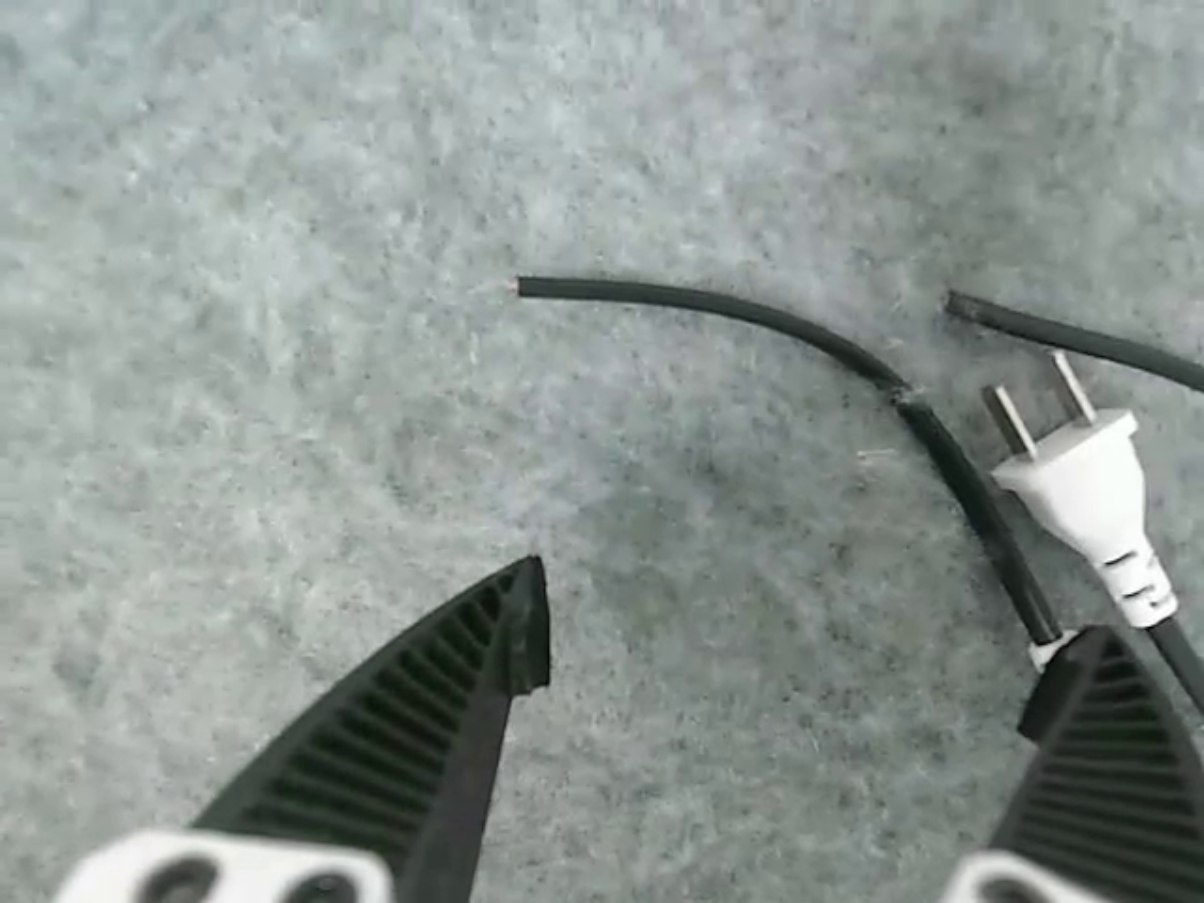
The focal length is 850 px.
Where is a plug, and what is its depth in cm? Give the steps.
Pixel: (1080, 478)
Edge pixels: (1050, 531), (1136, 449)
Apparent size = √((1136 - 1050)² + (531 - 449)²) = 119 px
Physical size ≈ 2.1 cm
Distance from the camera = focal length · physical size / apparent size = 850 · 2.1 / 119 = 15.0 cm
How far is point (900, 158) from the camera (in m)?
0.160
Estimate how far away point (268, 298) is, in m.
0.146
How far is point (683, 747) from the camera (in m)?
0.157
